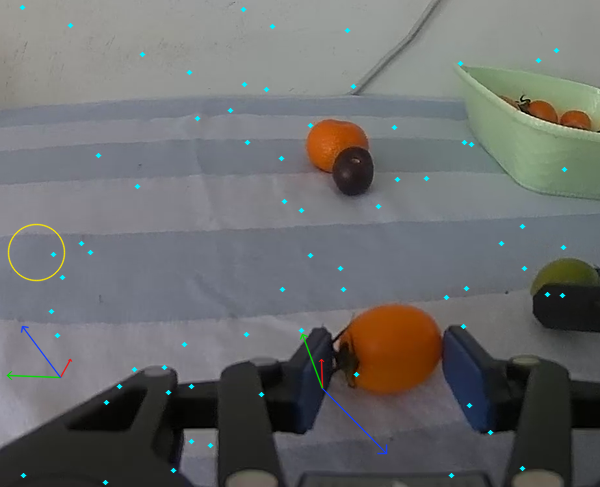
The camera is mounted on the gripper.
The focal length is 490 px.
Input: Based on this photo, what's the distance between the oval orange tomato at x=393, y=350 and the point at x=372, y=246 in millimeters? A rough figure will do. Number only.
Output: 95
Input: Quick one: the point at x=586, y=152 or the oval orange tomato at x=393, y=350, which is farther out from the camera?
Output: point at x=586, y=152
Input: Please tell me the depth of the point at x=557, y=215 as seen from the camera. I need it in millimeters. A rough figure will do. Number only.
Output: 271
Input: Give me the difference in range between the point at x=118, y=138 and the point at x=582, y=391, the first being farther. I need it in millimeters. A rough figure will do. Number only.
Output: 245
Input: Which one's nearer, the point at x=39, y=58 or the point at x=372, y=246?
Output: point at x=372, y=246
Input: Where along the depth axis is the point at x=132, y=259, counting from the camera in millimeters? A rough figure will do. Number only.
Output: 215
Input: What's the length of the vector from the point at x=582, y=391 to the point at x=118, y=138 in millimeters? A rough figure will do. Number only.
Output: 327
